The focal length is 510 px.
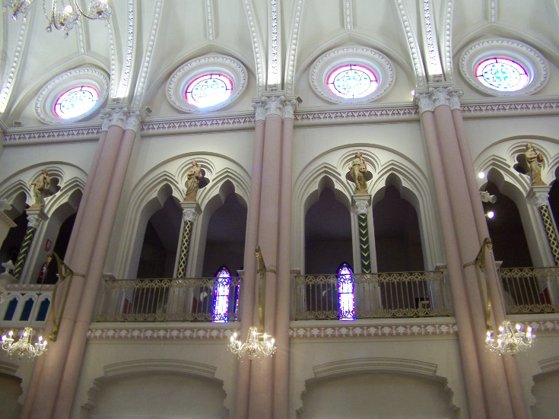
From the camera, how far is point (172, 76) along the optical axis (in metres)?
14.8

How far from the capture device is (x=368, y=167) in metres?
12.4

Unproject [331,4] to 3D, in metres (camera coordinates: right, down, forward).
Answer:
(1.50, -5.86, 14.36)

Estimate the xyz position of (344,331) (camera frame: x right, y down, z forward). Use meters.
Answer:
(1.25, 2.34, 9.68)

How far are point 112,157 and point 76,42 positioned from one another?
5300 millimetres

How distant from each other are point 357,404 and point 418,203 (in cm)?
472

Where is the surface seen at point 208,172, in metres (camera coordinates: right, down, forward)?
(-1.82, -0.95, 12.91)

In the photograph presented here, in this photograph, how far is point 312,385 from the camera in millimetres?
9622

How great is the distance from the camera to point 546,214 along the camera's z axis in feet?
36.3

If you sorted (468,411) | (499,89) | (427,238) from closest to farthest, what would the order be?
1. (468,411)
2. (427,238)
3. (499,89)

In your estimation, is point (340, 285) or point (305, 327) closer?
point (305, 327)

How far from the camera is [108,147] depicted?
492 inches

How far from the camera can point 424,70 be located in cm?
1303

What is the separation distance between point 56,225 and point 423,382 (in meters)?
9.73

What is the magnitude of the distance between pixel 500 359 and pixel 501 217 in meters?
8.87

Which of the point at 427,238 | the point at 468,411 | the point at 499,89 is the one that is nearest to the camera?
the point at 468,411

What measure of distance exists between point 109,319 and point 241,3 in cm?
943

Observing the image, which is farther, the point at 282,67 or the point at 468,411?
the point at 282,67

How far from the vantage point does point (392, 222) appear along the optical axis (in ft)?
57.3

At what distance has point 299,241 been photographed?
11.3 metres

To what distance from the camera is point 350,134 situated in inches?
502

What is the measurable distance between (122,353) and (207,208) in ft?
13.3

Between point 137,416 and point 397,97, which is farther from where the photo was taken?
point 397,97
